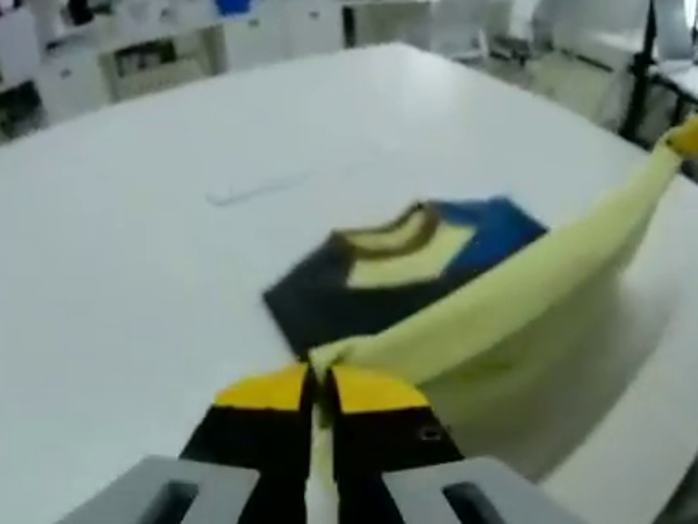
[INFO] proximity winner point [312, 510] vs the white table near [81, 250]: Point [312, 510]
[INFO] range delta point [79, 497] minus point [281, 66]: -75.8 cm
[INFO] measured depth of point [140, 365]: 31.1 cm
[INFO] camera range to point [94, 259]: 41.0 cm
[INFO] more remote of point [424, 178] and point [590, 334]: Point [424, 178]
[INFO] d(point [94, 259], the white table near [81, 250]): 3.6 cm
